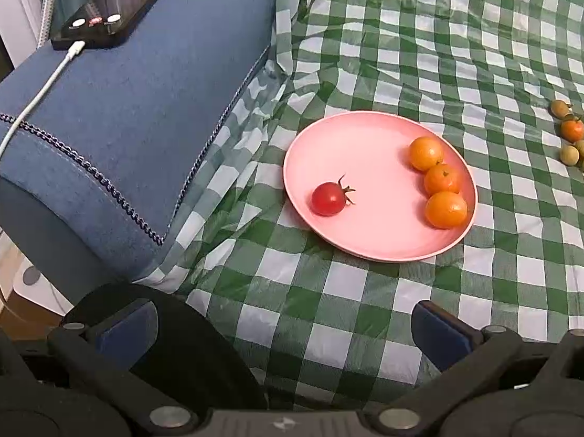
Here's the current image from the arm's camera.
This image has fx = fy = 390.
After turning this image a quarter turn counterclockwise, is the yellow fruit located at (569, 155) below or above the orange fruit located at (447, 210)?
above
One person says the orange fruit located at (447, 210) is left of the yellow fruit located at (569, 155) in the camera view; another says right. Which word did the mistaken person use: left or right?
right
